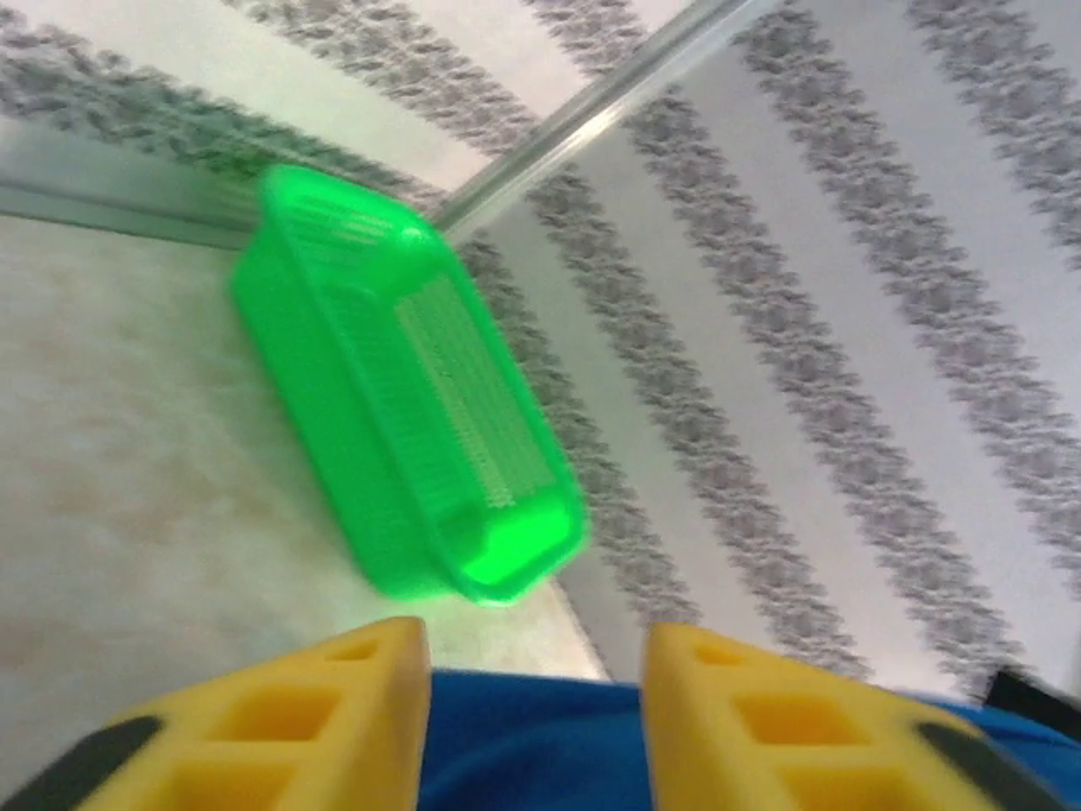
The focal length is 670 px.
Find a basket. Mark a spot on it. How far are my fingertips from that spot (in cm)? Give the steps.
Where the fingertips would meet: at (535, 653), depth ≈ 9.4 cm
Basket: at (429, 440), depth ≈ 66.2 cm
Forward = object depth - fingertip depth = 66.2 - 9.4 = 56.8 cm
Right of the fingertips ≈ -9.9 cm
Down from the fingertips ≈ -0.5 cm
Straight-line distance = √(forward² + right² + down²) = √(56.8² + (-9.9)² + (-0.5)²) = 57.7 cm
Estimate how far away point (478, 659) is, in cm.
56.1
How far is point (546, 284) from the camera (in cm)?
77.9
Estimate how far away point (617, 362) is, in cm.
75.5
